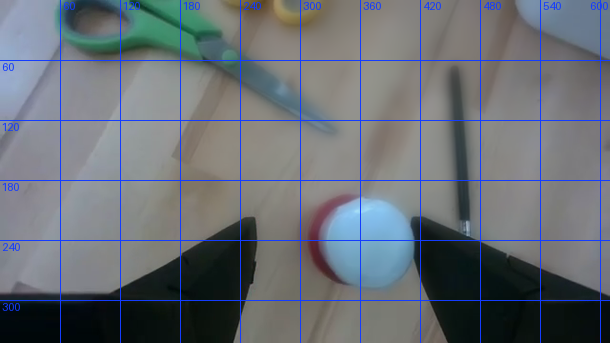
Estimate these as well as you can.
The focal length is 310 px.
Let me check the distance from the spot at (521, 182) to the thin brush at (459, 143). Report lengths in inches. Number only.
2.0
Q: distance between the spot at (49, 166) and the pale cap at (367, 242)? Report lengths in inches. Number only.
7.7
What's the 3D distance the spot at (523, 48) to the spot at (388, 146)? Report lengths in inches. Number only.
5.1
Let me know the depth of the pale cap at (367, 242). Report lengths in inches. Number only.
3.7
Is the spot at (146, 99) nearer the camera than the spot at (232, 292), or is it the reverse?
spot at (232, 292)
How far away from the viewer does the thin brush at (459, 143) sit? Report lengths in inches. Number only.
8.0
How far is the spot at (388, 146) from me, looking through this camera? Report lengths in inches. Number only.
7.9
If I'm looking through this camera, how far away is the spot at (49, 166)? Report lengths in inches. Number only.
7.2
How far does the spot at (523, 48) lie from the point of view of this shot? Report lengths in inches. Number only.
8.8
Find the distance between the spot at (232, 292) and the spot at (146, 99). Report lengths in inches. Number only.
6.3
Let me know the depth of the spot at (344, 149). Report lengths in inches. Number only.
7.8
